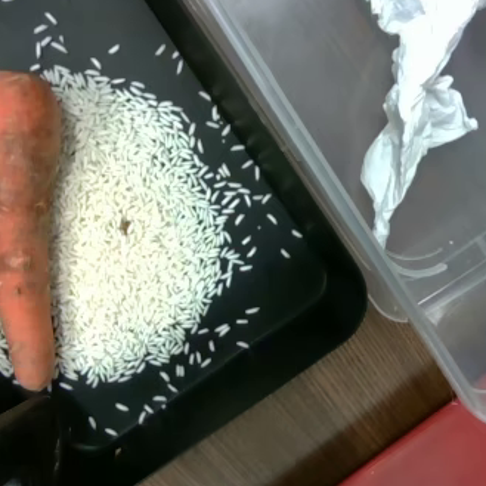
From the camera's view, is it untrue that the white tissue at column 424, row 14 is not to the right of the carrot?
Yes.

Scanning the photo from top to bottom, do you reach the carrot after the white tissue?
Yes.

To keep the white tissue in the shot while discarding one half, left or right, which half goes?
Left.

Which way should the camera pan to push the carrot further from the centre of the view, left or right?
Right.

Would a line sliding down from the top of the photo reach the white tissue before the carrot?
Yes.

